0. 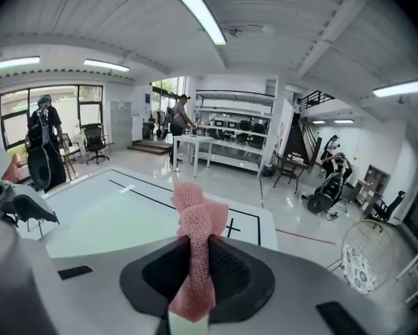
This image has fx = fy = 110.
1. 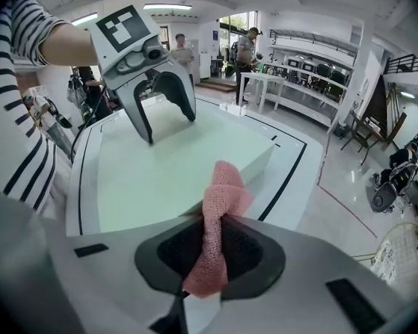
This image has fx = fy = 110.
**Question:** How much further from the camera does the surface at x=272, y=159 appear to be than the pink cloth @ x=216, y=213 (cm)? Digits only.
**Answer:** 12

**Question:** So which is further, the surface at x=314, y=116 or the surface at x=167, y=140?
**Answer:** surface at x=314, y=116

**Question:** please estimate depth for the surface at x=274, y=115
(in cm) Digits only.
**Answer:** 203

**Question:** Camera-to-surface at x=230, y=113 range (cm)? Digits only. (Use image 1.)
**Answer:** 35

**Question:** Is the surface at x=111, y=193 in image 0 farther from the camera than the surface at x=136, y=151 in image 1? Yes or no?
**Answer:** yes

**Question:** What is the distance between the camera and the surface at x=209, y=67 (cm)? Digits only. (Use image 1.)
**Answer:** 370

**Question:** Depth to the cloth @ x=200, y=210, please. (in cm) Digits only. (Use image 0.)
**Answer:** 9

